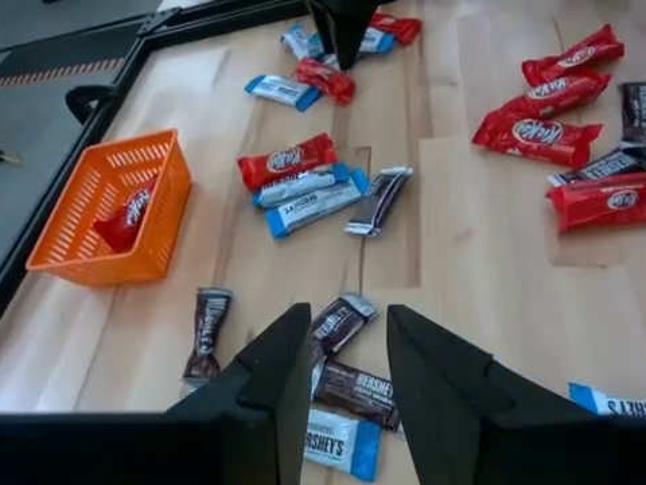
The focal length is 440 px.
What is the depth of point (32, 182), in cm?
235.9
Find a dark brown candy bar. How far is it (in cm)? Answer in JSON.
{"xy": [355, 391], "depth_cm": 27.8}
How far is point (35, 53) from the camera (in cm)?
344.9
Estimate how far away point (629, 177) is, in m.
0.299
